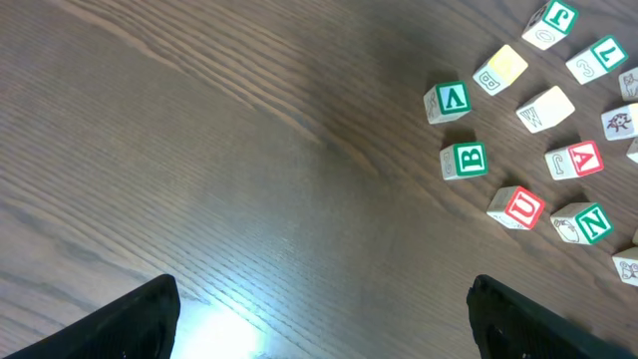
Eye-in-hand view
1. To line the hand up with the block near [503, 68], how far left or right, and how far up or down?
0.174 metres to the right, then 0.033 metres up
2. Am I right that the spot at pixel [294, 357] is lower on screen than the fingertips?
yes
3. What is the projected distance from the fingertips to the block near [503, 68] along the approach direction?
0.251 metres
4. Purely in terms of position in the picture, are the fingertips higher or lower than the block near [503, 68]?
lower
